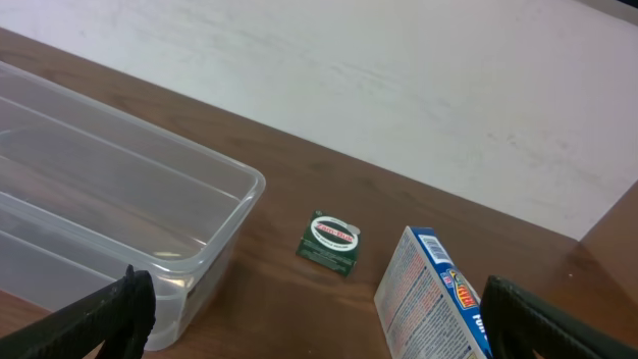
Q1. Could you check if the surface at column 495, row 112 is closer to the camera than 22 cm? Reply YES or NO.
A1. NO

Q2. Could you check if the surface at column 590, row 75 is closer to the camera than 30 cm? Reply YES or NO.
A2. NO

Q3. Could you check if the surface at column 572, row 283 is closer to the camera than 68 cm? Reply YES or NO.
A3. YES

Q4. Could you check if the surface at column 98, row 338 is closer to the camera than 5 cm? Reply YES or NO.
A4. NO

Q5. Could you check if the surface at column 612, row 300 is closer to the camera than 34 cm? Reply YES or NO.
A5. NO

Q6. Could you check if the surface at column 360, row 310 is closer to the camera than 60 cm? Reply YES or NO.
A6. YES

